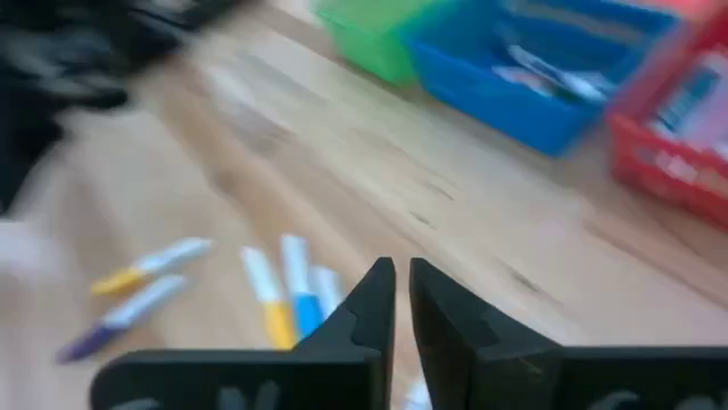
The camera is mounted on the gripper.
the green basket at x=357, y=35 L-R distance from jaws: Left: 0.02 meters.
the blue basket at x=456, y=39 in-plane gripper correction: Right: 0.07 meters; up: 0.08 meters.
the blue basket at x=456, y=39 forward distance from tips along the approach axis: 0.25 meters.
the green basket at x=357, y=35 forward offset from the jaw tips along the approach axis: 0.28 meters.
